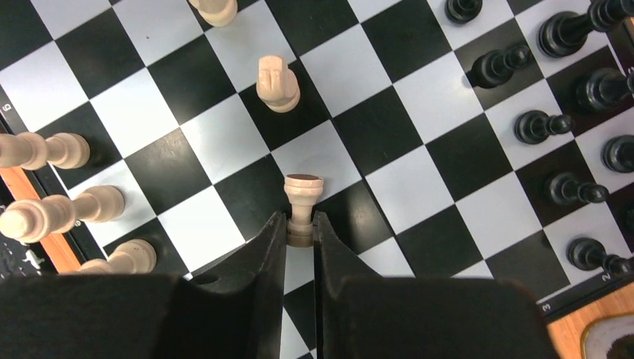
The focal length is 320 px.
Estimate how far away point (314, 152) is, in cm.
15.0
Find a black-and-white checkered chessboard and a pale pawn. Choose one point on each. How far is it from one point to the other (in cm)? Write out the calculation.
Black-and-white checkered chessboard: at (122, 74), depth ≈ 14.9 cm
Pale pawn: at (34, 218), depth ≈ 10.7 cm
Difference in the image plane ≈ 6.2 cm
Depth difference = 14.9 - 10.7 = 4.2 cm
Total distance = sqrt(difference in the image plane^2 + depth difference^2) = sqrt(6.2^2 + 4.2^2) = 7.5 cm
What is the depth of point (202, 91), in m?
0.149
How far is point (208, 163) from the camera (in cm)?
15.1
